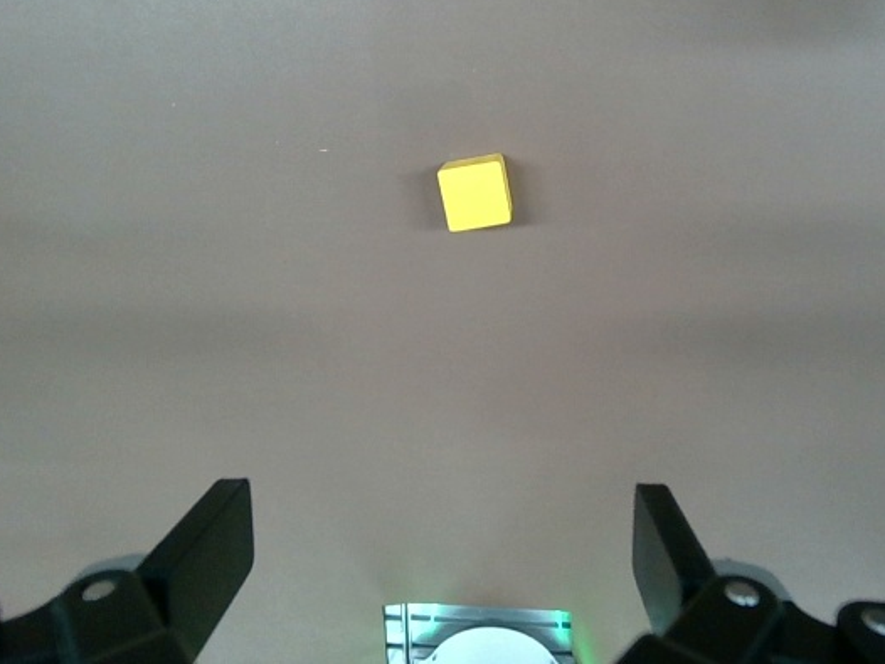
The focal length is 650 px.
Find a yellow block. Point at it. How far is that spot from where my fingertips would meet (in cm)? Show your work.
Where the fingertips would meet: at (449, 500), depth ≈ 16.4 cm
Yellow block: at (475, 189), depth ≈ 50.5 cm
Ahead = object depth − fingertip depth = 50.5 − 16.4 = 34.1 cm
Right of the fingertips ≈ -0.2 cm
Down from the fingertips ≈ -11.7 cm
Distance = √(ahead² + right² + down²) = √(34.1² + (-0.2)² + (-11.7)²) = 36.1 cm
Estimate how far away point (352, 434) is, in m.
0.630
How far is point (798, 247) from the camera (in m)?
0.553
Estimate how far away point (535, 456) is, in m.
0.626
